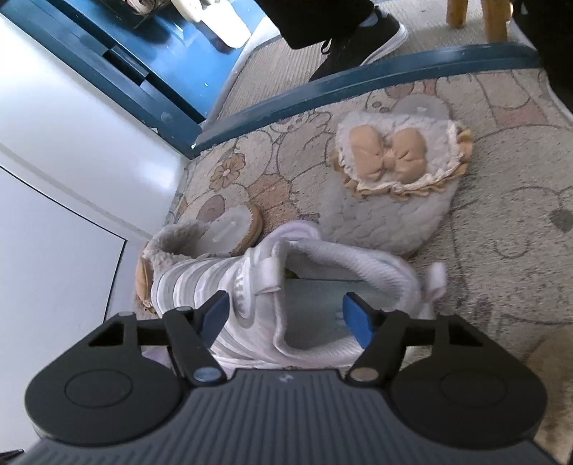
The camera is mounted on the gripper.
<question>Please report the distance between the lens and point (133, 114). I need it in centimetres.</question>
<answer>About 47.0 cm</answer>
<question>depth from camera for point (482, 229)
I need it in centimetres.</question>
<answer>About 21.2 cm</answer>
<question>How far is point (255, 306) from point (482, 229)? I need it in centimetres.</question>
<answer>About 22.4 cm</answer>
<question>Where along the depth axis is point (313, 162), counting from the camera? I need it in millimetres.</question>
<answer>About 372 mm</answer>
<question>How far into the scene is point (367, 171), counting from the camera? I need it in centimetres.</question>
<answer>About 22.6 cm</answer>
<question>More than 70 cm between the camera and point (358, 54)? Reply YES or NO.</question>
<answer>NO</answer>
